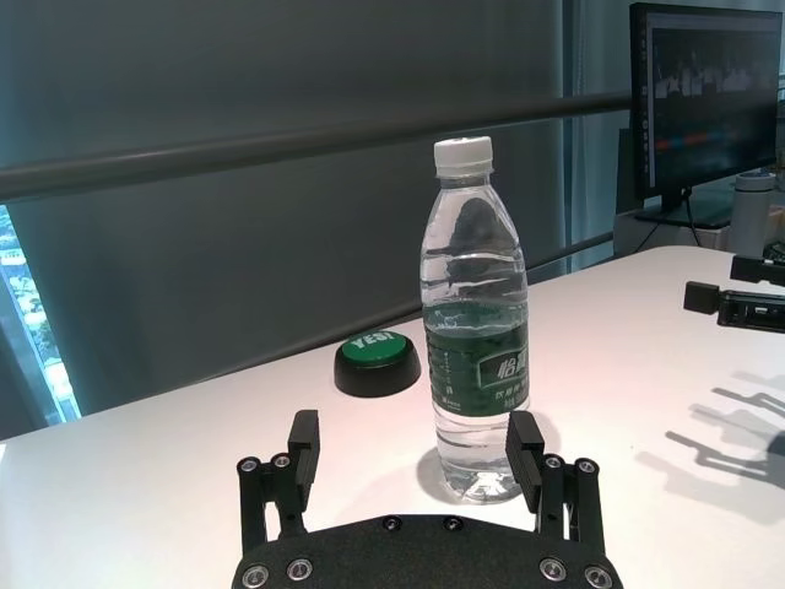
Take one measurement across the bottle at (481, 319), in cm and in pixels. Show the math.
Physical size ≈ 6.1 cm
Edges: (424, 321), (527, 319)
Apparent size = sqrt((527 - 424)^2 + (321 - 319)^2) = 103 px
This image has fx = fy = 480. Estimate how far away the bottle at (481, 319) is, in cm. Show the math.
Distance = focal length * physical size / apparent size = 480 * 6.1 / 103 = 28.4 cm
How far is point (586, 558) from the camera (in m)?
0.099
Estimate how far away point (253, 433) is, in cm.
41.5
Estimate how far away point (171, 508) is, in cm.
34.0
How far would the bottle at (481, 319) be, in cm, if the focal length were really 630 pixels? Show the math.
Distance = focal length * physical size / apparent size = 630 * 6.1 / 103 = 37.3 cm
